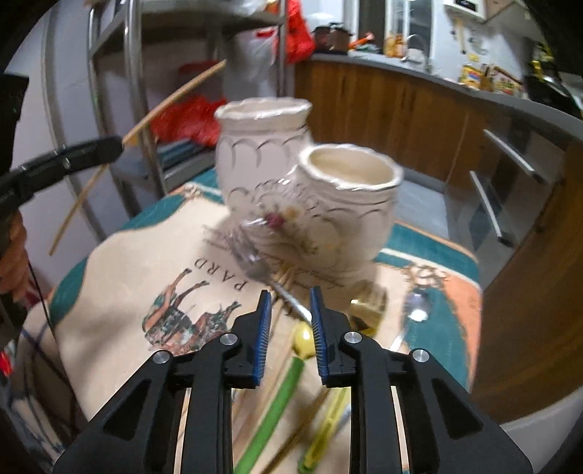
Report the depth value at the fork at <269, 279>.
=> 201 mm
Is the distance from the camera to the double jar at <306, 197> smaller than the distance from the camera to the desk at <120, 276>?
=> yes
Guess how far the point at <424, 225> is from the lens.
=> 1071 mm
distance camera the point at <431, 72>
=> 1087 mm
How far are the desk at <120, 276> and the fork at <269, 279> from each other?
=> 167 mm
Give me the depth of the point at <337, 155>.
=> 188 mm
